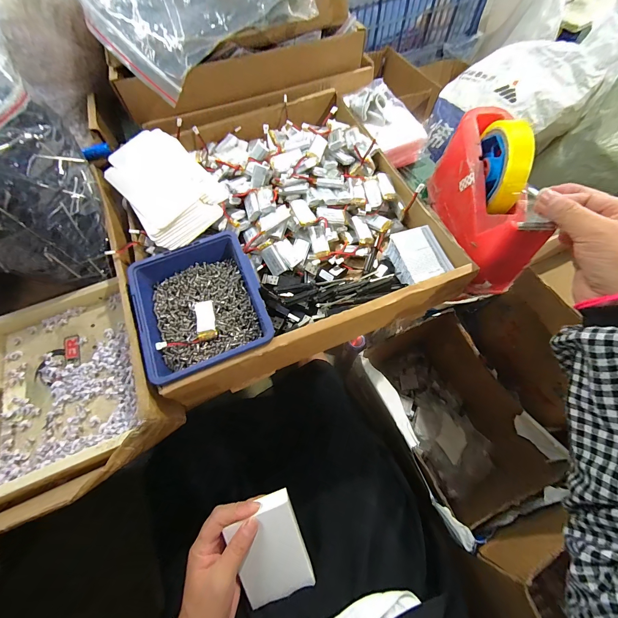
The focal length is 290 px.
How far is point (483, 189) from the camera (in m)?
0.29
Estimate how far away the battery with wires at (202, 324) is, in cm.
30.3
